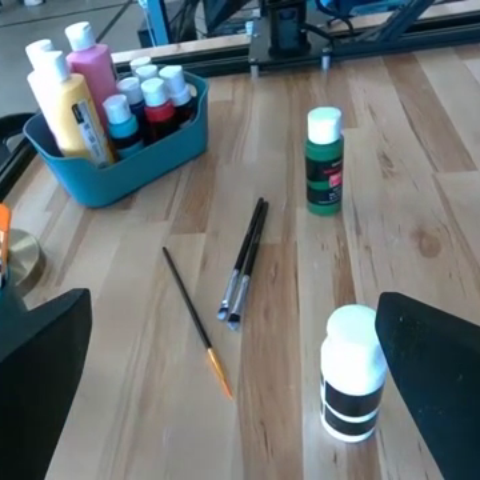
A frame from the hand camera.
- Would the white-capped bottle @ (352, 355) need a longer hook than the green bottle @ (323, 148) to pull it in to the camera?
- No
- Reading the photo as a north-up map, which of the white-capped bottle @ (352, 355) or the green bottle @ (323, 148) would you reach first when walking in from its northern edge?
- The green bottle
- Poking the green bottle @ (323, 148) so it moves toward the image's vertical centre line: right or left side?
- Right
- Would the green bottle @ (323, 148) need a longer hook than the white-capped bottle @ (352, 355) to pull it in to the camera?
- Yes
